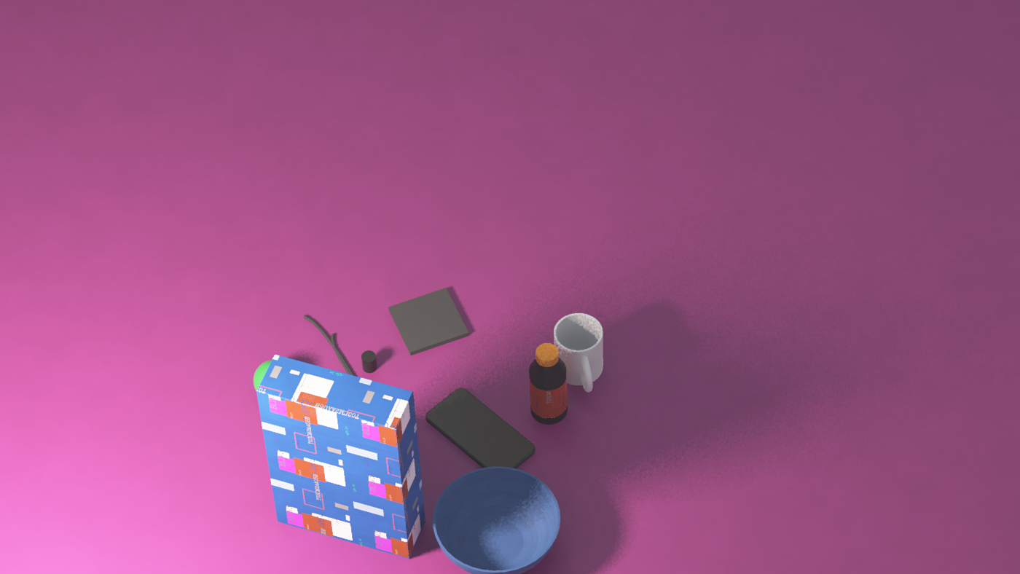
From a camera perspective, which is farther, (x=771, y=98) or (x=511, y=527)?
(x=771, y=98)

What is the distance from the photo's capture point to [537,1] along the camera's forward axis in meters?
4.549

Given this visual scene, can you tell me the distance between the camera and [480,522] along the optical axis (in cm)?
395.7

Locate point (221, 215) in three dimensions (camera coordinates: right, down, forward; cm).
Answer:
(-41.3, -10.2, 430.5)

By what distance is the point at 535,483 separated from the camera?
3.938 metres

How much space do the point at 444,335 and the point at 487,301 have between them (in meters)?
0.087

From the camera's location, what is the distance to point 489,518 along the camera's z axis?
12.994 ft

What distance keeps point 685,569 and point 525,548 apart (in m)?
0.210

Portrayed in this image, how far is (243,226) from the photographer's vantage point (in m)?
4.291

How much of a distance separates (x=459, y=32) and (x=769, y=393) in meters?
0.805

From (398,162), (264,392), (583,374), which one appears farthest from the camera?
(398,162)

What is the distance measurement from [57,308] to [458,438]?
614 mm

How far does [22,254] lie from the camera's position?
4271 millimetres

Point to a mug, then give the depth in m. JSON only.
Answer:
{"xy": [580, 348], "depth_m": 4.132}

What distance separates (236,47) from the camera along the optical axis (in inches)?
177.52

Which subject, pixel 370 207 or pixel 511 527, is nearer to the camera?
pixel 511 527

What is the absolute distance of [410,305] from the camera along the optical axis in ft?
13.722

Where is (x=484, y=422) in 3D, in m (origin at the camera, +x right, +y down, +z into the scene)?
(-0.035, 0.182, 4.054)

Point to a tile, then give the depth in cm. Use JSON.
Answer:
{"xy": [428, 321], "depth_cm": 416.4}
